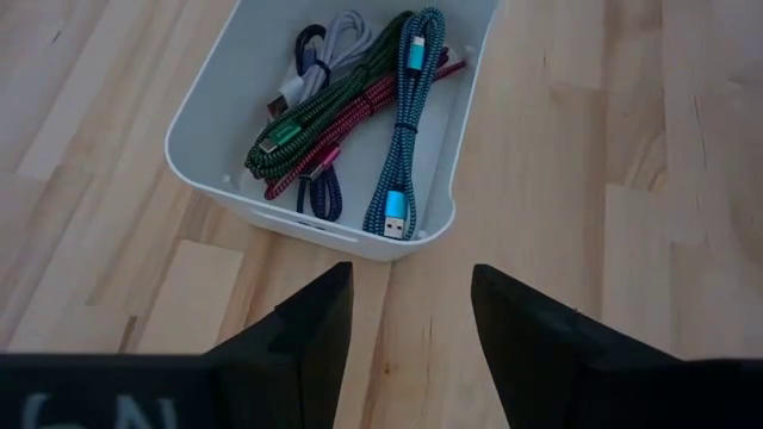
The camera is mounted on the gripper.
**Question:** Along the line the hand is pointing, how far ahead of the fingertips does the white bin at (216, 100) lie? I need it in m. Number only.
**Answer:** 0.114

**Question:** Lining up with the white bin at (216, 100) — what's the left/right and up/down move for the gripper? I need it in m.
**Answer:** left 0.099, up 0.044

